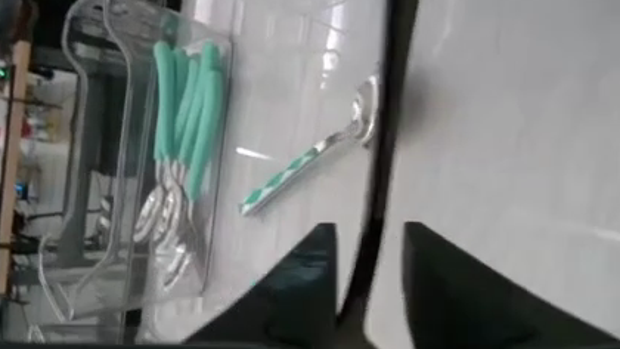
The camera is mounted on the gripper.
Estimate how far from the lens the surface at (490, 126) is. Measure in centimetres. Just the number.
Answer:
20.0
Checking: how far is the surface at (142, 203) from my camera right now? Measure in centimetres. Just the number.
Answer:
51.6
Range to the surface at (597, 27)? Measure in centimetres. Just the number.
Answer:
16.8
